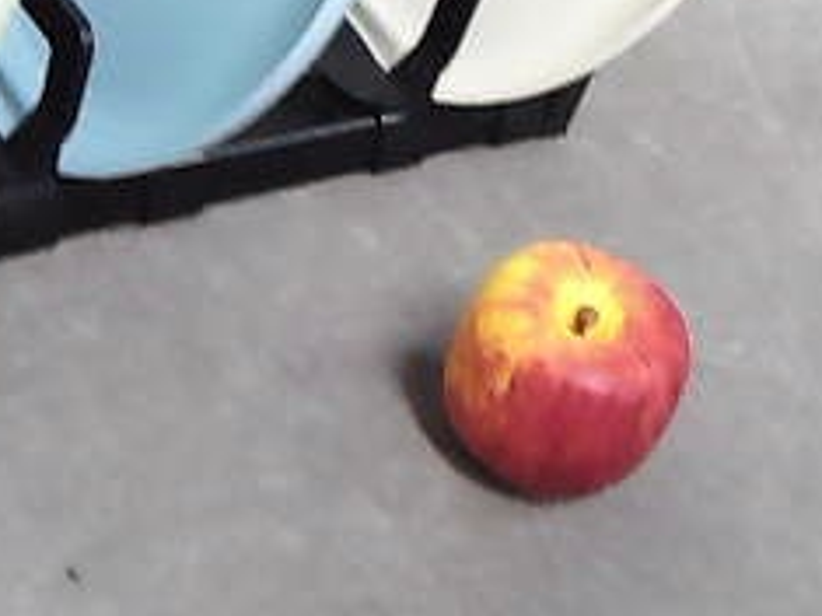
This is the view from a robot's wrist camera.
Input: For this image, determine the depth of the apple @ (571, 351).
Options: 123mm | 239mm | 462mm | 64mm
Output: 462mm
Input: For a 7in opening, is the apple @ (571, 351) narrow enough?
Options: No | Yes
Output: Yes
